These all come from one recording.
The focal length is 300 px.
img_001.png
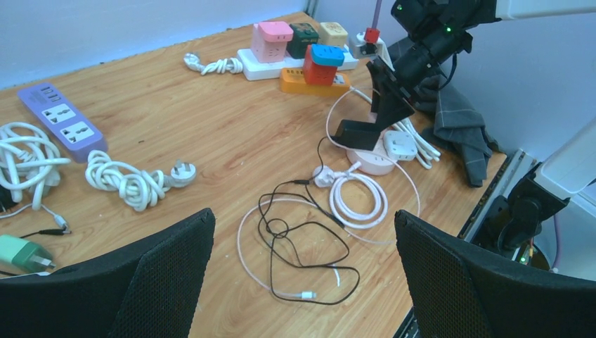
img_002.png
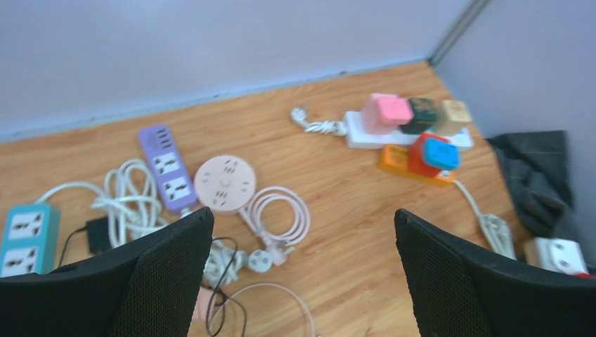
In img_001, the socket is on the left.
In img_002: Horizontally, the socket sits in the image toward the left.
